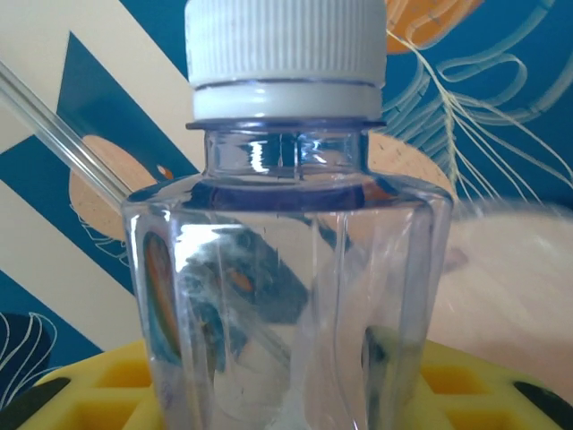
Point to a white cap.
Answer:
(285, 54)

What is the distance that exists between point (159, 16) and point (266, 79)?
0.385 m

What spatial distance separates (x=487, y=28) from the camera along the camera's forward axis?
22.8 centimetres

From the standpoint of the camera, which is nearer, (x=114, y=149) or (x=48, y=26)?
(x=48, y=26)

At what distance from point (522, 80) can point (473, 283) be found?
0.182 meters

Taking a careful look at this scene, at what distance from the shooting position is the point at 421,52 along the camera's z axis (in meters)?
0.259

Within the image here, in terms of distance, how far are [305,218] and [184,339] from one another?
0.029 m

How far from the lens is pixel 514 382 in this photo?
0.205 feet

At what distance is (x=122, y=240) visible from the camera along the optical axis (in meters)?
0.708

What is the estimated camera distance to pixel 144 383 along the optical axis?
0.235 feet

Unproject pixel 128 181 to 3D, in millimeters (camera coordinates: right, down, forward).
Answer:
(-307, -66, 688)

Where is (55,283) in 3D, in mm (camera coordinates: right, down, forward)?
(-410, 123, 625)

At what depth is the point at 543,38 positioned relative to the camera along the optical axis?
217mm

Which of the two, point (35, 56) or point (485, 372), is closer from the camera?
point (485, 372)

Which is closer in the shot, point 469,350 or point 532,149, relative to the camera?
point 532,149

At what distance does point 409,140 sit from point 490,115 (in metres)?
0.067

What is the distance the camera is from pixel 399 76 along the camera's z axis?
0.279 m

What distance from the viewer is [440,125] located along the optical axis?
289 millimetres
